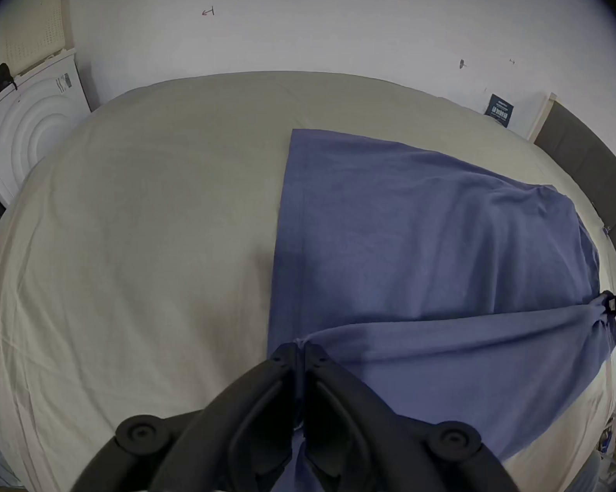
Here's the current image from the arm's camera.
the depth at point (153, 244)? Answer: 15.2 centimetres
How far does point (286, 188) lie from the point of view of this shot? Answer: 19.5 centimetres
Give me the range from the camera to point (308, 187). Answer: 19.9 centimetres
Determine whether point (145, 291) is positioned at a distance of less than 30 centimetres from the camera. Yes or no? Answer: yes
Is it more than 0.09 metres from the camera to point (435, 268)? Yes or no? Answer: yes
